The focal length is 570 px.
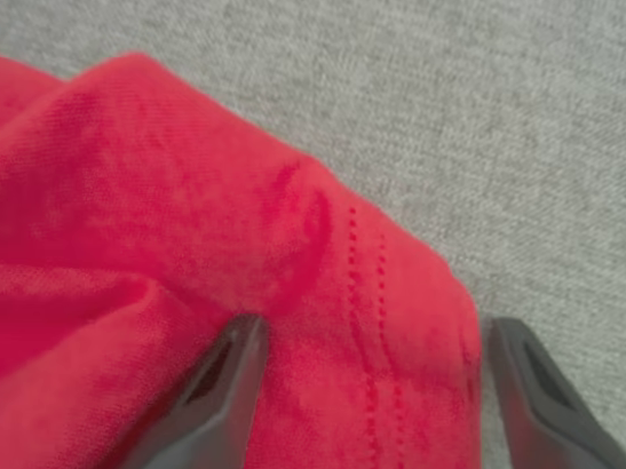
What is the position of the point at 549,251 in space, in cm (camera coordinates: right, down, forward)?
(4.4, 0.3, 10.2)

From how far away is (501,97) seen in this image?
0.359ft

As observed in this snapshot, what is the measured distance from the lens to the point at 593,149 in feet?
0.352

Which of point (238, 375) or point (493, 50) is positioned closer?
point (238, 375)

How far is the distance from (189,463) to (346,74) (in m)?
0.074

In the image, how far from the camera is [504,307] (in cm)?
9.9

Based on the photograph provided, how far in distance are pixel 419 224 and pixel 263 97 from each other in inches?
1.46

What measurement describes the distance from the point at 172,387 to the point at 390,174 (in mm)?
53

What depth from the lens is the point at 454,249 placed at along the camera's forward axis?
3.98 inches

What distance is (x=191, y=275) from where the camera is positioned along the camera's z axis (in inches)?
3.86

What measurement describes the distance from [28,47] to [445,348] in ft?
0.302

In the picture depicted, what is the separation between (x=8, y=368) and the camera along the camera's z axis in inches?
3.65

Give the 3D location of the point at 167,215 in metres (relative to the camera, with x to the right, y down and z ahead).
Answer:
(-0.024, -0.003, 0.097)

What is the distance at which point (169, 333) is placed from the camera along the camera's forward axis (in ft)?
0.312

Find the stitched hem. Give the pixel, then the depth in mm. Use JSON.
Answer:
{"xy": [378, 379], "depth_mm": 93}

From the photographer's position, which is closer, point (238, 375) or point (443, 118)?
point (238, 375)

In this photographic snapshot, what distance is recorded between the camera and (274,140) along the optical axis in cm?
10.3
